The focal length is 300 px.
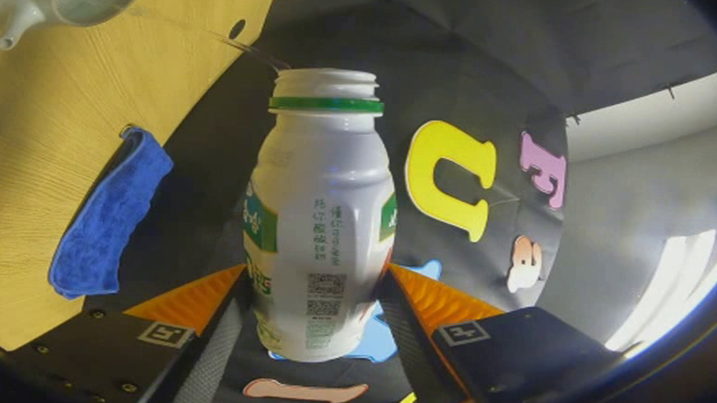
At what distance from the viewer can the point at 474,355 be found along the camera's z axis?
0.069 meters

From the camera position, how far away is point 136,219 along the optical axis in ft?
1.093

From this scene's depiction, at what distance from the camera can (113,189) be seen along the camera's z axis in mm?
250

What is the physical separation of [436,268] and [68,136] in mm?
662

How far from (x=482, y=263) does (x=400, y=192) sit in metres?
0.321

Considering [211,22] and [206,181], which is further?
[206,181]

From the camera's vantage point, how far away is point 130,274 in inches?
14.76

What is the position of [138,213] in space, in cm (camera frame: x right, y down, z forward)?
(-30.9, 3.2, 33.5)

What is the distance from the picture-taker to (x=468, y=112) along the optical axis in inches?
24.49

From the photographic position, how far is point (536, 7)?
1.950 feet

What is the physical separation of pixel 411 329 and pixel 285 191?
7.1cm

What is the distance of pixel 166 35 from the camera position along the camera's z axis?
210mm

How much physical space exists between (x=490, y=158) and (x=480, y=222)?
0.169 metres

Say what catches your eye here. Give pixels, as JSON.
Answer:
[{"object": "pale wall", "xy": [634, 192]}, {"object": "water bottle", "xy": [320, 221]}]

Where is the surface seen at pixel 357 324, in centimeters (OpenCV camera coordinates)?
(0.2, 6.5, 12.7)

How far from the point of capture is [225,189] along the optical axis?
1.469 feet

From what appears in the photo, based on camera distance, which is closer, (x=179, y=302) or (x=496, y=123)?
(x=179, y=302)
